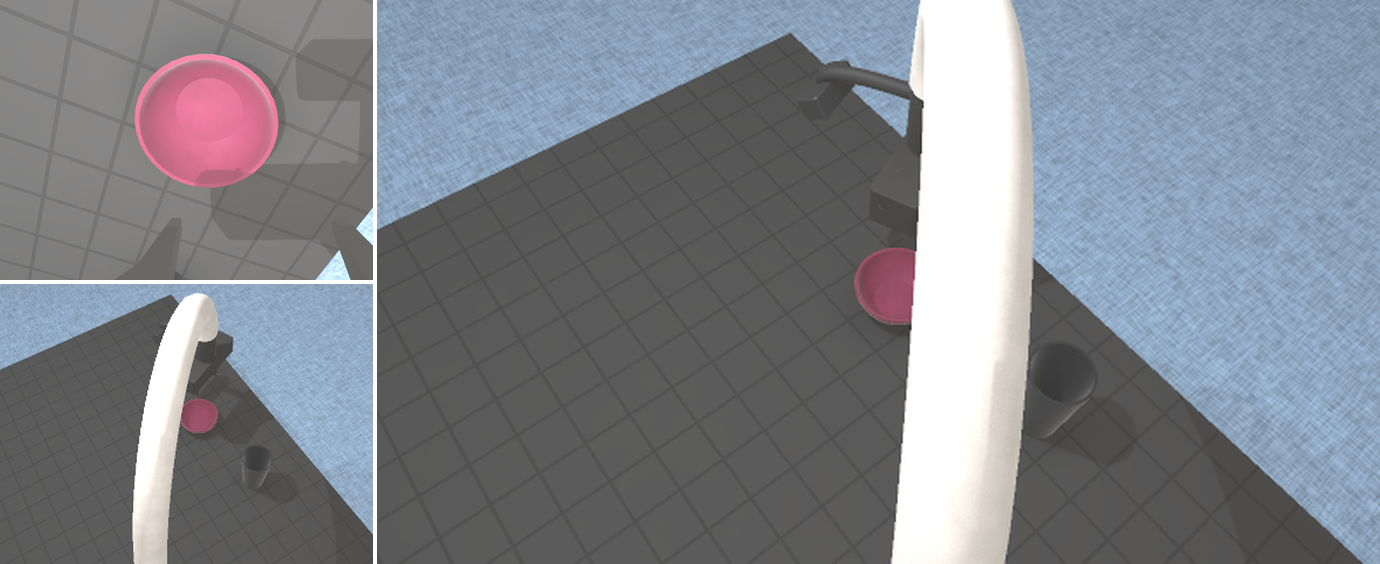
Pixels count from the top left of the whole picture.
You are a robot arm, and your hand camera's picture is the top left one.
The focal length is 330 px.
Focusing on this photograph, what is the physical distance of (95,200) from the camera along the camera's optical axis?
12.12 inches

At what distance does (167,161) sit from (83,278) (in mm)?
190

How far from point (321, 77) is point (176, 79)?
103 mm

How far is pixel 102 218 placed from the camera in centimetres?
31.6

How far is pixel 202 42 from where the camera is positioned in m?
0.237

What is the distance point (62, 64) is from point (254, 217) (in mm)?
198

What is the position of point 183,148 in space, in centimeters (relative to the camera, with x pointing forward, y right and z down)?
(26.1, -0.2, 0.7)

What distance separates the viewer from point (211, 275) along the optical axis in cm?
33.4

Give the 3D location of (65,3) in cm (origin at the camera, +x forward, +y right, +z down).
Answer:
(23.9, -7.8, -8.9)

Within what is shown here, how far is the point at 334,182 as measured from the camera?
270 mm

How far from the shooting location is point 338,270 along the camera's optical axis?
1253 mm

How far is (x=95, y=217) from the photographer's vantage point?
0.317 meters

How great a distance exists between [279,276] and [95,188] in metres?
0.201

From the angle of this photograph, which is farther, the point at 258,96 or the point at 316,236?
the point at 316,236

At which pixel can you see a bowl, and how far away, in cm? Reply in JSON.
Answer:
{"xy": [206, 121], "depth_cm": 25.7}

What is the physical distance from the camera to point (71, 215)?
31.9cm
